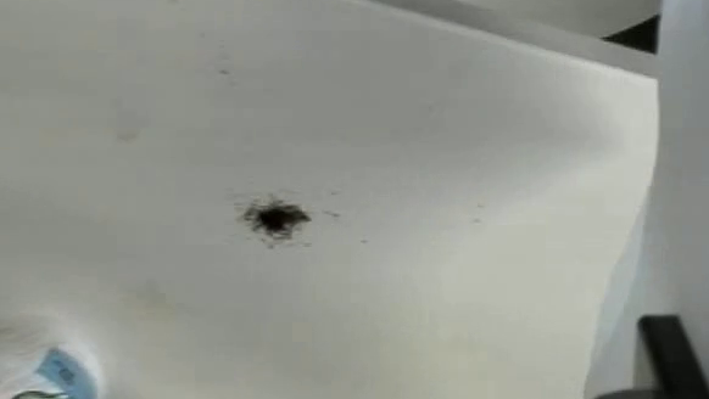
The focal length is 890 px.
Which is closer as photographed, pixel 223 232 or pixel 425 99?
pixel 425 99

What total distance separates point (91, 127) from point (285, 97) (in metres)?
0.101

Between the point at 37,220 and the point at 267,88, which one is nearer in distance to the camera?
the point at 267,88

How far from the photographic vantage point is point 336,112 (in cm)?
38.8

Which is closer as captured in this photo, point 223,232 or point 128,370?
point 223,232

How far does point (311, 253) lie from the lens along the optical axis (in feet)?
1.377

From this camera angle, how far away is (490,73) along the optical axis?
355 mm

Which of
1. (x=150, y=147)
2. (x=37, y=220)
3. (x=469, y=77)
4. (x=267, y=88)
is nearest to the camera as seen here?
(x=469, y=77)

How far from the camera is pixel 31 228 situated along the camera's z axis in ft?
1.571

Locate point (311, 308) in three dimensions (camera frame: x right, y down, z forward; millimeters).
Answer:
(-20, 52, 432)

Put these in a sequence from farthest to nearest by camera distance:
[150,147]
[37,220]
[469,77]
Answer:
[37,220]
[150,147]
[469,77]

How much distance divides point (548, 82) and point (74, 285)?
0.883ft

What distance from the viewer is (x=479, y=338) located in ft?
1.316

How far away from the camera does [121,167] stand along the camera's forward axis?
1.452ft

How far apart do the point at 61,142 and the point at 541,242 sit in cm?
22.9

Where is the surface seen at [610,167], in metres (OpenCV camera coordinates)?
(0.102, -0.013, 0.348)

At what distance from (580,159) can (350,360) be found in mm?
155

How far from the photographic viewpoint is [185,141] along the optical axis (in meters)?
0.423

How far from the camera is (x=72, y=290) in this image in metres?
0.485

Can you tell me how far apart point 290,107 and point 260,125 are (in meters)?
0.018

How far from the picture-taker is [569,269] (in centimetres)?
37.1

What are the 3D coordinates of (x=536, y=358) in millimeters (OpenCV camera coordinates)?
(82, 72, 393)

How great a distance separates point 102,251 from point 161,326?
0.151 ft
